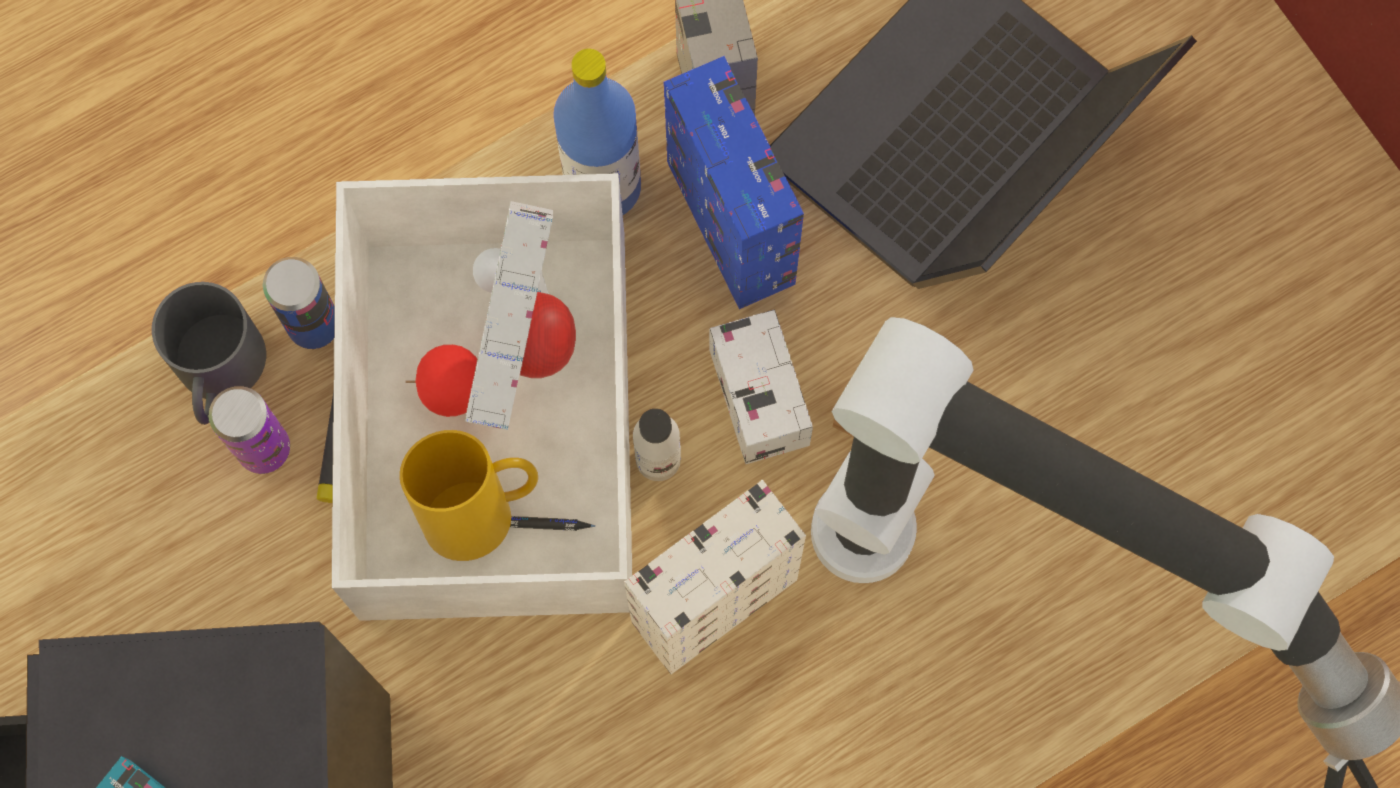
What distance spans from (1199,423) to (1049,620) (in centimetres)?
24.7

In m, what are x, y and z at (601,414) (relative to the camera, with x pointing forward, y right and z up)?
(2.256, -0.096, -0.020)

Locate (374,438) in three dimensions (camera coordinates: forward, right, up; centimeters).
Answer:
(225.1, -31.6, -4.3)

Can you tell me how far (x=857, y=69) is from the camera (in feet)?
7.68

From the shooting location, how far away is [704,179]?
214.4 centimetres

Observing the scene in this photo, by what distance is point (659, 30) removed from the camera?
3028 millimetres

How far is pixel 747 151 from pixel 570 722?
55.9cm

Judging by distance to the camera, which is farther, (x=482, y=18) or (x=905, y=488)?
(x=482, y=18)

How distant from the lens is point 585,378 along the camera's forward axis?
7.434 ft

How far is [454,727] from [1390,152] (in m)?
1.08

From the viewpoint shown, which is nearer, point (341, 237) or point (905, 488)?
point (905, 488)

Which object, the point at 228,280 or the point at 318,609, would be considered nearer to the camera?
the point at 318,609

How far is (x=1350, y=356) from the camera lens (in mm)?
2273

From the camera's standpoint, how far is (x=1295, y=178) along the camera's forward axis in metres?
2.32

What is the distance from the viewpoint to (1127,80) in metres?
2.23

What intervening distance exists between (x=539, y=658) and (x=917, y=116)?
0.66 m

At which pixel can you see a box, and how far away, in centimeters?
(509,315), 207.0 centimeters

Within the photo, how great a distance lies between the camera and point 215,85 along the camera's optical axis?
3.01 meters
